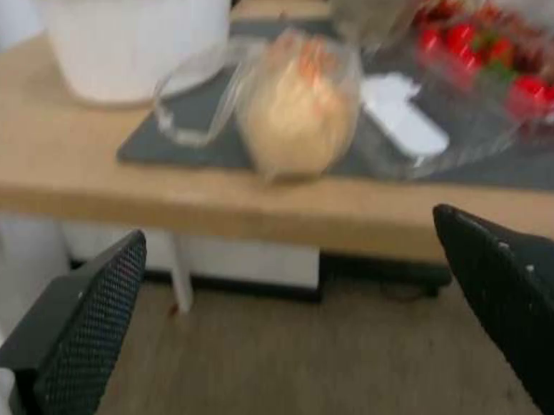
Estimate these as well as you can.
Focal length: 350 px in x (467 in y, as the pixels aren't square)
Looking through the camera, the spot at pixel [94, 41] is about thirty-one centimetres away.
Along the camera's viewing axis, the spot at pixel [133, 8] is thirty centimetres out.
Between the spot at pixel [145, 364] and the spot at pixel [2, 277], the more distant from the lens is the spot at pixel [145, 364].
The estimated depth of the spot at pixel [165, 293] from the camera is one hundred thirteen centimetres.
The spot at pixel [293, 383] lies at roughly ninety-two centimetres from the camera.
